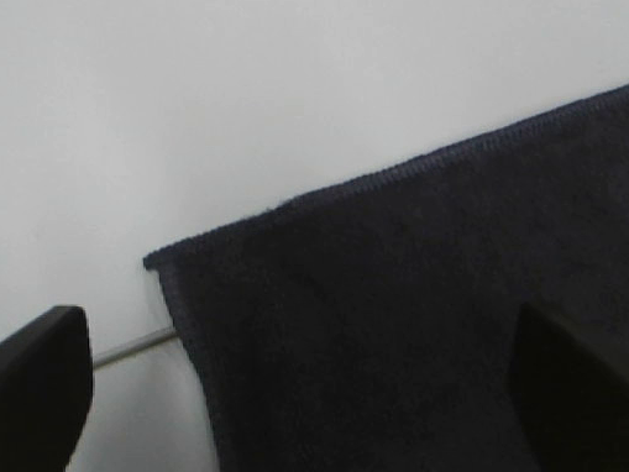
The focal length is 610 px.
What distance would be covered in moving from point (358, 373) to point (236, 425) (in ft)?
0.129

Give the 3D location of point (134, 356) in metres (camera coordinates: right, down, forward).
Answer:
(-0.056, 0.037, 0.193)

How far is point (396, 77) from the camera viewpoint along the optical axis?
23.7 centimetres

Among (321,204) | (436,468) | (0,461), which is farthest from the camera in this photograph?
(321,204)

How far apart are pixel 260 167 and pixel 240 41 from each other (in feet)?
0.204

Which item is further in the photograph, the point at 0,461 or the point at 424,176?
the point at 424,176

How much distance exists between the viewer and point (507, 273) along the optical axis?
0.664 ft

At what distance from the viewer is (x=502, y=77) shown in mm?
236

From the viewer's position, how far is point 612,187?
0.215 m

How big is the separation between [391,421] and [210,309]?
0.213ft

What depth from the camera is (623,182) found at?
21.6 centimetres

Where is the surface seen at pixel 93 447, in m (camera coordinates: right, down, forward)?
(-0.064, 0.061, 0.182)

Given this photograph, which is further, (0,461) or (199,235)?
(199,235)

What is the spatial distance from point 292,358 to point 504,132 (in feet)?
0.371

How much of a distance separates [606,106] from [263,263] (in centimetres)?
14.1

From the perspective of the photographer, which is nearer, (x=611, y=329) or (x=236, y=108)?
(x=611, y=329)

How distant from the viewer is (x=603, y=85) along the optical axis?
0.767ft

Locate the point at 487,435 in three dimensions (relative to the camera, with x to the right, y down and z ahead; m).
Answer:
(0.049, 0.057, 0.182)

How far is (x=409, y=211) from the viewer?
0.695 ft

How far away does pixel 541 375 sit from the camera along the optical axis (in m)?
0.112

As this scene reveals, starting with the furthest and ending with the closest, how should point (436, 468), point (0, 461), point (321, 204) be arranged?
point (321, 204), point (436, 468), point (0, 461)

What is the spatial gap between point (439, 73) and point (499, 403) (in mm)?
124

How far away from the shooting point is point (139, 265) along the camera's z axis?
0.672ft
